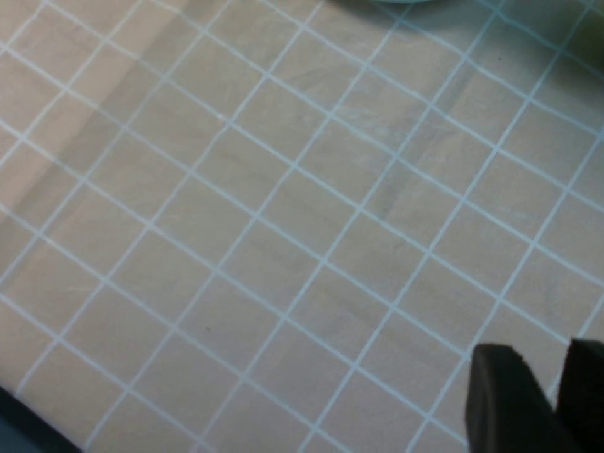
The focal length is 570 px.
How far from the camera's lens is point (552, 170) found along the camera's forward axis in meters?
0.340

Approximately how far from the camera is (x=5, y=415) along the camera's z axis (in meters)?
0.315

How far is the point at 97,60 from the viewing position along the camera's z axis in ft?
1.190

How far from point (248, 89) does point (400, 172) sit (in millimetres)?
107

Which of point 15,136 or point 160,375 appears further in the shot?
point 15,136

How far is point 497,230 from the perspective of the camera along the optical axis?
0.332 metres

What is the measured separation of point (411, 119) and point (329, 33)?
77 mm

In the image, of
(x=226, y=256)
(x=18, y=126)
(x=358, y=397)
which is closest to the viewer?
(x=358, y=397)

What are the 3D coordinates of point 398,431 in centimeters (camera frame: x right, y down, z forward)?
(5.2, 11.1, 30.6)

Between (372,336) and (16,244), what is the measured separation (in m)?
0.209

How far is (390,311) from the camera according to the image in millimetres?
322

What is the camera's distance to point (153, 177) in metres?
0.344

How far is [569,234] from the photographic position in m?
0.330

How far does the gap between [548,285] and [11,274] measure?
0.306m

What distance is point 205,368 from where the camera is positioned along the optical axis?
31.6 cm

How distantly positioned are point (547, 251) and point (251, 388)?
187 millimetres

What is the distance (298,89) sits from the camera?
1.167 ft

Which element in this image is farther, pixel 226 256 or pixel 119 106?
pixel 119 106

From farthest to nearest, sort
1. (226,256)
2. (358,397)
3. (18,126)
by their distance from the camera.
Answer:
(18,126), (226,256), (358,397)

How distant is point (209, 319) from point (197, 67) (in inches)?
6.15

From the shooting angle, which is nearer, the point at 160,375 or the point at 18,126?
the point at 160,375

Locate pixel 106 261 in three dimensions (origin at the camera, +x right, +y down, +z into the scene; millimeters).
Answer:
(-111, 20, 332)

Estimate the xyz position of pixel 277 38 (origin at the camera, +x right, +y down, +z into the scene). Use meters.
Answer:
(-0.015, -0.119, 0.364)
